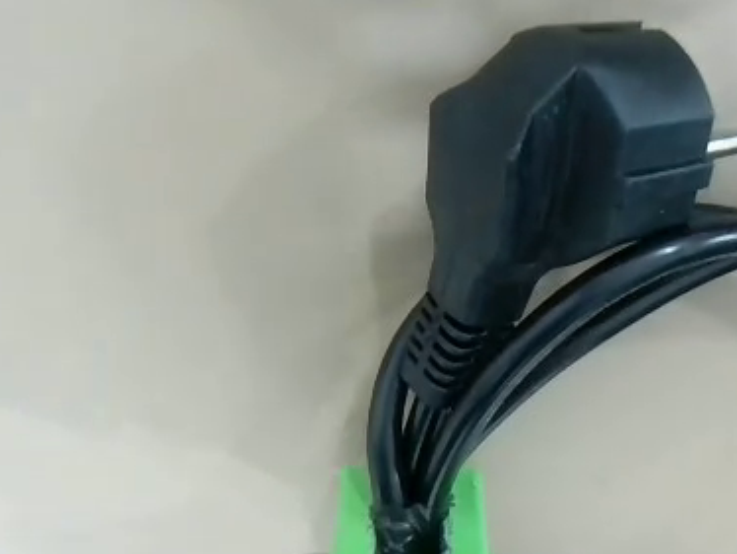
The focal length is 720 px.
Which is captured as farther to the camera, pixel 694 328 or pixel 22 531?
pixel 22 531

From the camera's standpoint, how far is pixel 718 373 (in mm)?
142

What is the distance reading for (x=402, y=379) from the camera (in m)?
0.131

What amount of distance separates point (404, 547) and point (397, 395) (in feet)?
0.094

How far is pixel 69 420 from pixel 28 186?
2.61 inches

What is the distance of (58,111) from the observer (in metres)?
0.160

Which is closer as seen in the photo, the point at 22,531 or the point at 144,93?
the point at 144,93

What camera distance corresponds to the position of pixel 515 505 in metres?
0.164

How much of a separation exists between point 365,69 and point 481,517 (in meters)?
0.089

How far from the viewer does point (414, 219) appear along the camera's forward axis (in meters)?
0.148

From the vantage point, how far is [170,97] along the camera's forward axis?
0.152m

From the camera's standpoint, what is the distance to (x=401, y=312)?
0.155 meters

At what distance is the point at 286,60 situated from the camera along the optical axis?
143mm

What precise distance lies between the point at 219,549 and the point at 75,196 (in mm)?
103

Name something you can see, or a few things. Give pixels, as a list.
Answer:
- coiled cable [690,328]

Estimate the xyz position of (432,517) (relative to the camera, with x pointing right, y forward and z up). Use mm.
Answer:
(11, 127, -44)

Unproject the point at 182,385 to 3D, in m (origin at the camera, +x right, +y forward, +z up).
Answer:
(-0.047, 0.175, -0.026)
